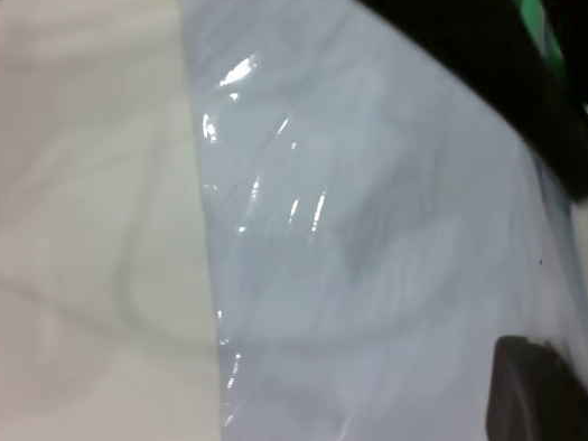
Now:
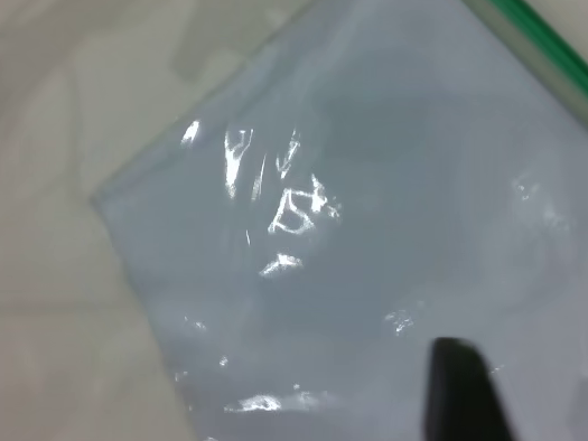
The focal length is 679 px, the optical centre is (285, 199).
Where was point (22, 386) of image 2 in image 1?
[31, 330]
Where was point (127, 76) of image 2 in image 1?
[207, 6]
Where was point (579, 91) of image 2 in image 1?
out of view
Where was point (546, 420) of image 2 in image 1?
out of view
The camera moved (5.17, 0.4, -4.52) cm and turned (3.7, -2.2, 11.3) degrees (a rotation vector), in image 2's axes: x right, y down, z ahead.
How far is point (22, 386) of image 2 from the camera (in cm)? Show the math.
Match in image 1: (31, 330)
Lens distortion: small
With the camera's turn undone = (31, 330) rotated by (-3.7, 2.2, -11.3) degrees = (91, 419)
Shift in x = 91 - 22 = 69 px
Pixels from centre = 91 - 285 = -194 px
Depth = (focal length · move right - pixels from centre · move ahead) / shift = (679 · 5.17 - (-194) · (-4.52)) / 69 = (3510.43 - 876.88) / 69 = 2633.55 / 69 = 38.2 cm
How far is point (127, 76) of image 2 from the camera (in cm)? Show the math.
Match in image 1: (207, 6)
Lens distortion: small
With the camera's turn undone = (207, 6) rotated by (-3.7, 2.2, -11.3) degrees = (203, 69)
Shift in x = 203 - 127 = 76 px
Pixels from centre = 203 - 285 = -82 px
Depth = (focal length · move right - pixels from centre · move ahead) / shift = (679 · 5.17 - (-82) · (-4.52)) / 76 = (3510.43 - 370.64) / 76 = 3139.79 / 76 = 41.3 cm
